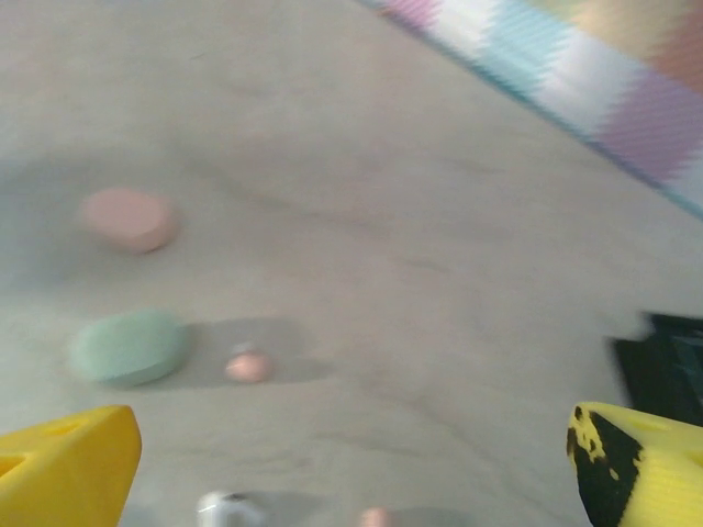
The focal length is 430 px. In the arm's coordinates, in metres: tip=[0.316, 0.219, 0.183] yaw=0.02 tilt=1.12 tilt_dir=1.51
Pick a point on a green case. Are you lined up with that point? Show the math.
Green case: pixel (129, 346)
Going straight down, the gripper lands at: (303, 526)
Offset right in the image ≈ -0.106 m
Offset up in the image ≈ 0.084 m
Image right, in the arm's axes = (cos(yaw), sin(yaw)) = (cos(0.02), sin(0.02)) = (1.000, 0.020)
Image up, in the arm's axes = (-sin(yaw), cos(yaw)) = (-0.020, 1.000)
Move = offset right · image right + offset up · image up = -0.106 · (1.000, 0.020) + 0.084 · (-0.020, 1.000) = (-0.108, 0.082) m
New position = tip + move = (0.316, 0.219) + (-0.108, 0.082) = (0.208, 0.301) m
Length of the move = √((-0.108)² + 0.082²) = 0.136 m
Lined up (within 0.02 m)? 0.136 ≥ 0.02, so no
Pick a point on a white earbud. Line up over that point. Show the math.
White earbud: pixel (225, 509)
Going straight down, the gripper lands at: (303, 526)
Offset right in the image ≈ -0.042 m
Offset up in the image ≈ 0.007 m
Image right, in the arm's axes = (cos(yaw), sin(yaw)) = (cos(0.02), sin(0.02)) = (1.000, 0.020)
Image up, in the arm's axes = (-sin(yaw), cos(yaw)) = (-0.020, 1.000)
Move = offset right · image right + offset up · image up = -0.042 · (1.000, 0.020) + 0.007 · (-0.020, 1.000) = (-0.042, 0.006) m
New position = tip + move = (0.316, 0.219) + (-0.042, 0.006) = (0.274, 0.225) m
Length of the move = √((-0.042)² + 0.006²) = 0.042 m
Lined up before the move (within 0.02 m)? 0.042 ≥ 0.02, so no
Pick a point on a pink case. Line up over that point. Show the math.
Pink case: pixel (125, 217)
Going straight down, the gripper lands at: (303, 526)
Offset right in the image ≈ -0.137 m
Offset up in the image ≈ 0.182 m
Image right, in the arm's axes = (cos(yaw), sin(yaw)) = (cos(0.02), sin(0.02)) = (1.000, 0.020)
Image up, in the arm's axes = (-sin(yaw), cos(yaw)) = (-0.020, 1.000)
Move = offset right · image right + offset up · image up = -0.137 · (1.000, 0.020) + 0.182 · (-0.020, 1.000) = (-0.141, 0.179) m
New position = tip + move = (0.316, 0.219) + (-0.141, 0.179) = (0.175, 0.398) m
Length of the move = √((-0.141)² + 0.179²) = 0.228 m
Lined up before the move (within 0.02 m)? 0.228 ≥ 0.02, so no
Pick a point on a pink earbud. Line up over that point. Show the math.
Pink earbud: pixel (248, 366)
Going straight down, the gripper lands at: (303, 526)
Offset right in the image ≈ -0.039 m
Offset up in the image ≈ 0.083 m
Image right, in the arm's axes = (cos(yaw), sin(yaw)) = (cos(0.02), sin(0.02)) = (1.000, 0.020)
Image up, in the arm's axes = (-sin(yaw), cos(yaw)) = (-0.020, 1.000)
Move = offset right · image right + offset up · image up = -0.039 · (1.000, 0.020) + 0.083 · (-0.020, 1.000) = (-0.041, 0.082) m
New position = tip + move = (0.316, 0.219) + (-0.041, 0.082) = (0.275, 0.301) m
Length of the move = √((-0.041)² + 0.082²) = 0.092 m
Lined up before the move (within 0.02 m)? 0.092 ≥ 0.02, so no
